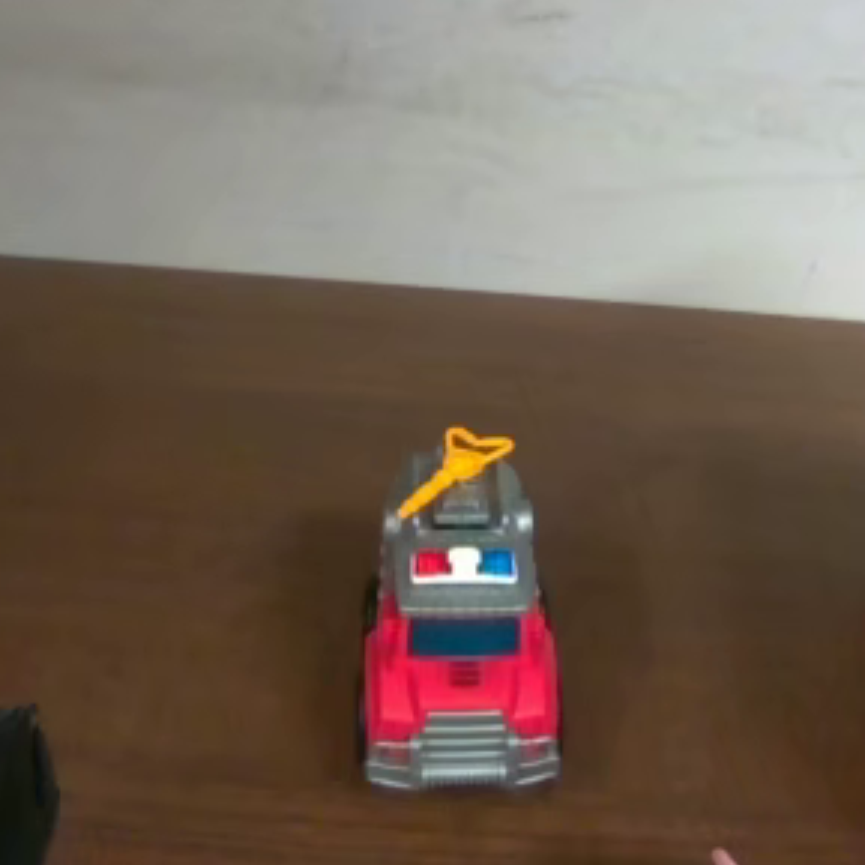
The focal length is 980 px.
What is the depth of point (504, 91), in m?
0.577
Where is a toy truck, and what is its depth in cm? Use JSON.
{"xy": [459, 722], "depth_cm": 27.8}
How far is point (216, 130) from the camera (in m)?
0.602
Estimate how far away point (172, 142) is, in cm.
60.8
